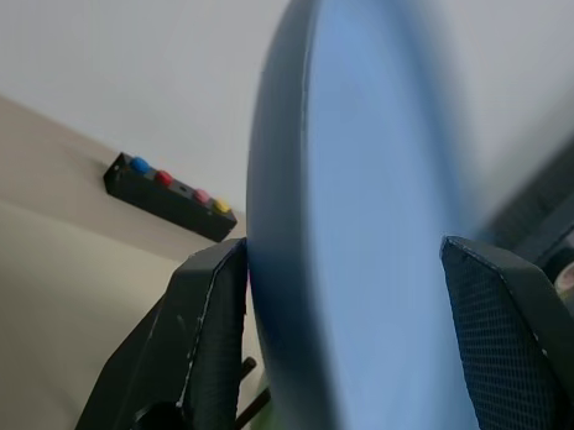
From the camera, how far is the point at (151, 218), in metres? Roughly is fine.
Roughly 0.58 metres.
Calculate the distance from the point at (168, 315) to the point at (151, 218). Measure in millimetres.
About 525 millimetres.
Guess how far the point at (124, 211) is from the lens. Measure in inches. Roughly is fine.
Its depth is about 21 inches.
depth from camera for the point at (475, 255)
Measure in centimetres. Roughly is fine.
The depth is 9 centimetres.
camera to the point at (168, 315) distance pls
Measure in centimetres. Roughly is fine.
About 7 centimetres from the camera.
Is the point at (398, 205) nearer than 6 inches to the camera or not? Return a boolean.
False
